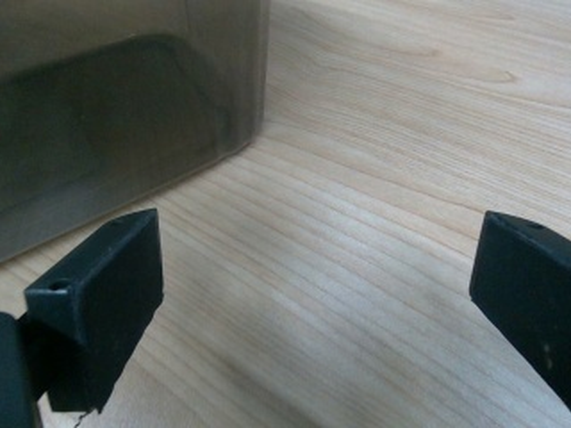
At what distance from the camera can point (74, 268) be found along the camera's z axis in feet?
0.22

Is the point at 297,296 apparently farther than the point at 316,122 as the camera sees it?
No

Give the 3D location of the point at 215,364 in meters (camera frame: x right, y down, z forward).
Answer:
(-0.022, 0.046, 0.119)

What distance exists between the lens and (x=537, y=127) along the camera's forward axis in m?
0.18

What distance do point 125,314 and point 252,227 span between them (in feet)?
0.25

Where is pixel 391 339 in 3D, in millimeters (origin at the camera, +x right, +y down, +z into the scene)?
(33, 40, 123)

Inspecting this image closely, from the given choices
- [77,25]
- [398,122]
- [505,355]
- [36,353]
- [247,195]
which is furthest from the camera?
[398,122]

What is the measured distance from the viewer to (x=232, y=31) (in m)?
0.13

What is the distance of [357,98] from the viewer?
0.19 meters

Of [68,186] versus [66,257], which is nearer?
[66,257]

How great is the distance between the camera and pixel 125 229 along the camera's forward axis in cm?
8.0

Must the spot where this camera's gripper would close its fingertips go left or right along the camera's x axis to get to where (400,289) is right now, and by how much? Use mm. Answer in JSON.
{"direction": "right", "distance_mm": 33}

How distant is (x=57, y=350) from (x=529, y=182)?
6.80 inches

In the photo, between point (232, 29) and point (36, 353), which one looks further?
point (232, 29)

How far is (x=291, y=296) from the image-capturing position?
132 millimetres

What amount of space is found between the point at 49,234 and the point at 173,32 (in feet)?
0.28

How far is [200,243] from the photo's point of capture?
14.4cm

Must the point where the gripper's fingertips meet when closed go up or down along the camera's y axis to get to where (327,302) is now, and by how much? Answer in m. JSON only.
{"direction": "down", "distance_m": 0.023}

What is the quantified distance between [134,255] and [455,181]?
13.3 cm

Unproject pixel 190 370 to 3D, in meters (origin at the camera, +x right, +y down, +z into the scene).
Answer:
(-0.029, 0.048, 0.118)

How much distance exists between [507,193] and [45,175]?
0.17 metres

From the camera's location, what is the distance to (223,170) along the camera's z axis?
166 millimetres

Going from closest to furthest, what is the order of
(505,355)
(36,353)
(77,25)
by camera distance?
(36,353), (77,25), (505,355)

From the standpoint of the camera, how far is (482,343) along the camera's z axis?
0.12 m

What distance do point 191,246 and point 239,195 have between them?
0.03 meters

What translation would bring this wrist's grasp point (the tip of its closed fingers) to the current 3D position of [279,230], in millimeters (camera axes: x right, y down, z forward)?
(-9, 0, 35)

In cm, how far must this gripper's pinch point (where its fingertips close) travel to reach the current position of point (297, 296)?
2.9
